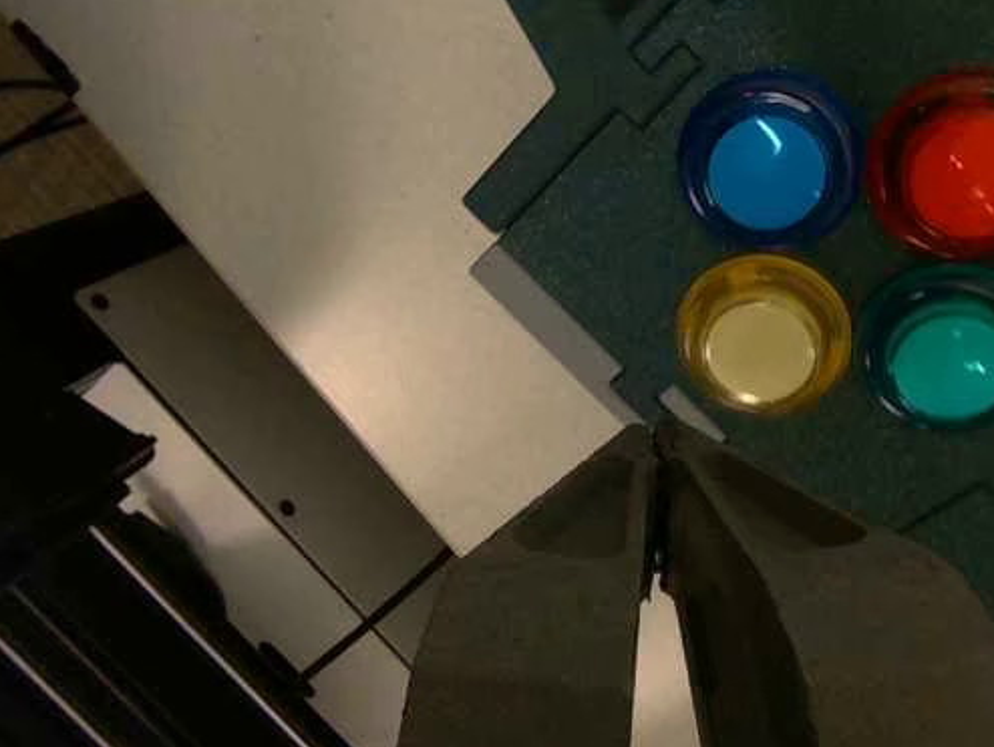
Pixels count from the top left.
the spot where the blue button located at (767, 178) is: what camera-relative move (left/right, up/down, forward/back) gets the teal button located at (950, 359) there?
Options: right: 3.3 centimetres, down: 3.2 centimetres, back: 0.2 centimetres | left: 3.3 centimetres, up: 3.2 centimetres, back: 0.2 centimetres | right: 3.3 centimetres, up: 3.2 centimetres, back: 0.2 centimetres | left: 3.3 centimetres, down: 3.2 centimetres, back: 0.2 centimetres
left: 3.3 centimetres, up: 3.2 centimetres, back: 0.2 centimetres
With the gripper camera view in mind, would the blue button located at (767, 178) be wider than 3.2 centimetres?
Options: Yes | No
No
